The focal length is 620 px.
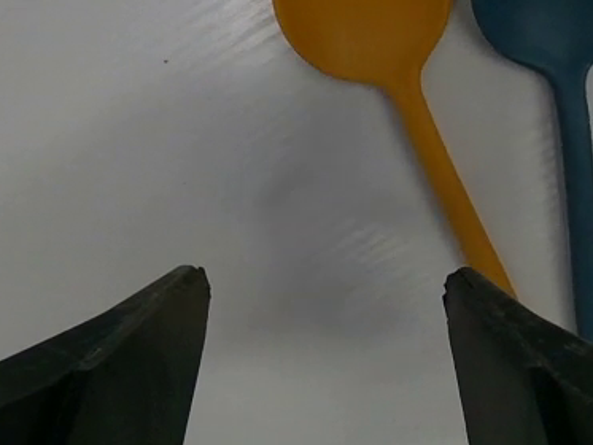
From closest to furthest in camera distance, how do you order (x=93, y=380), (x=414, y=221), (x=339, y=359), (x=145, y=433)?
(x=93, y=380), (x=145, y=433), (x=414, y=221), (x=339, y=359)

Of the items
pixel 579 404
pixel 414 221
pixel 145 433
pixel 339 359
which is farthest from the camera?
pixel 339 359

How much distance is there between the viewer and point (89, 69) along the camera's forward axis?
18.0cm

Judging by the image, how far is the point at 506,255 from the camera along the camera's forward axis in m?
0.174

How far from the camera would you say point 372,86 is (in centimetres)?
16.4

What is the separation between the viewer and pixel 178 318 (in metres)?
0.129

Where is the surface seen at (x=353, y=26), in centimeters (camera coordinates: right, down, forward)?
(1.4, -4.9, 15.4)

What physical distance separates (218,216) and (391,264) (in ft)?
0.176

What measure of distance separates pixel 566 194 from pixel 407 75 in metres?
0.053

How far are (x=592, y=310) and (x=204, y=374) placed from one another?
0.125 metres

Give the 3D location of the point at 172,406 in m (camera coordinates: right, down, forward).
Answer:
(-0.024, 0.036, 0.126)

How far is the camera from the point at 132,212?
0.195m

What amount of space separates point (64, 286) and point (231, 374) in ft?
0.203

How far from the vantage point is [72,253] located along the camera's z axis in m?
0.206

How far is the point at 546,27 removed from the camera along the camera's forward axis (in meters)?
0.144

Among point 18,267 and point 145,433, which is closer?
point 145,433

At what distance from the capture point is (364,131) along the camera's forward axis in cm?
16.9

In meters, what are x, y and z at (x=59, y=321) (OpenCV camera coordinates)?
(-0.080, 0.033, 0.218)

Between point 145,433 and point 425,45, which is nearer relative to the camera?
point 145,433

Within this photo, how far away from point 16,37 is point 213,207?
7.3 cm

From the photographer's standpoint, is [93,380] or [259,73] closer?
[93,380]

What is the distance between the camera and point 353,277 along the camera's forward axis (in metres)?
0.187

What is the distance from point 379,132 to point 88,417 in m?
0.108
